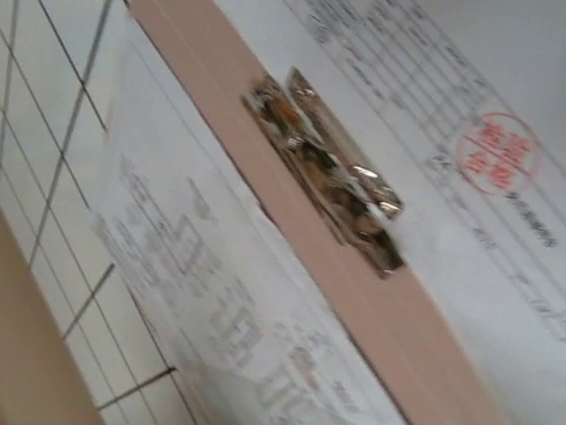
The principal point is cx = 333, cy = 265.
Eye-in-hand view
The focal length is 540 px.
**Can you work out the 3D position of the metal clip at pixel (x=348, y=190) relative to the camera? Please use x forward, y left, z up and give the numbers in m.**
0.211, -0.006, 0.029

